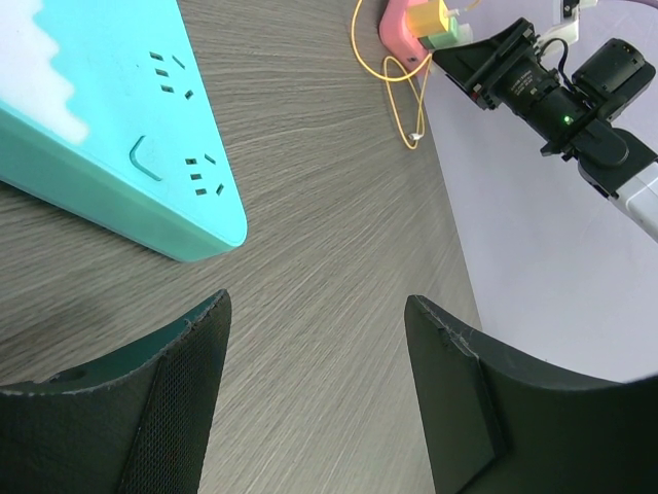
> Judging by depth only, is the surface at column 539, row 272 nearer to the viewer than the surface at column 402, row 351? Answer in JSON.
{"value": false}
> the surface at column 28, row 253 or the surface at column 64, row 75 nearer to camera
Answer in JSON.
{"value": "surface at column 64, row 75"}
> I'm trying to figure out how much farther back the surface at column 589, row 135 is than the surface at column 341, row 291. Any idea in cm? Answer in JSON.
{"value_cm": 12.9}
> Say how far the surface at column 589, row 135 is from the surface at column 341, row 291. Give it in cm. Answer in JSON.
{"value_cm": 34.6}
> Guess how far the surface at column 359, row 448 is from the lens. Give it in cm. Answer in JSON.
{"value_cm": 29.8}
